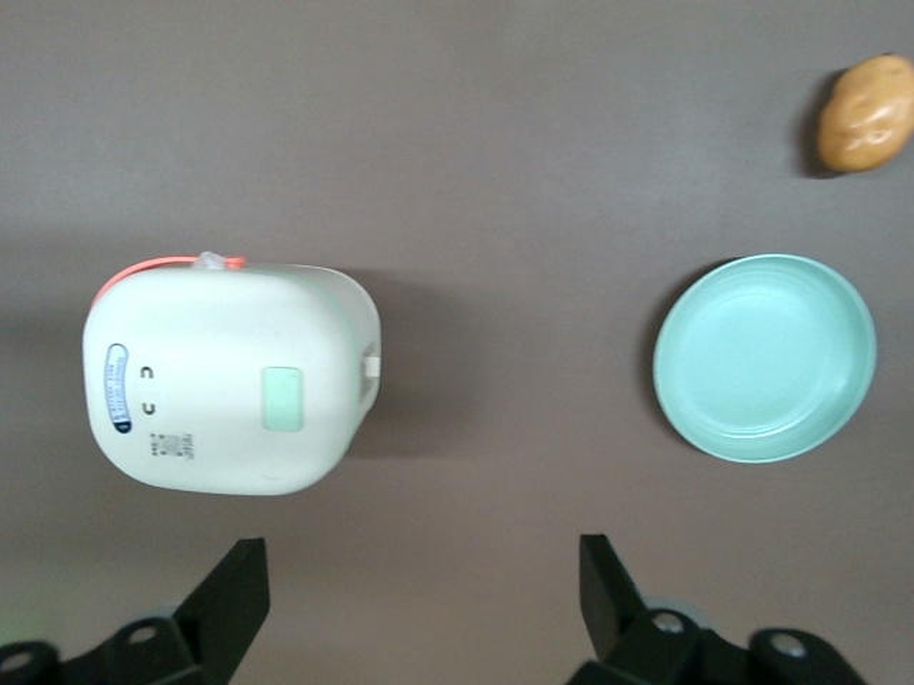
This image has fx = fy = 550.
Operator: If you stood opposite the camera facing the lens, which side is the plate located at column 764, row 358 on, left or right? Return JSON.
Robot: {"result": "left"}
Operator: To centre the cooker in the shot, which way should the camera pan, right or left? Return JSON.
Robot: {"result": "left"}
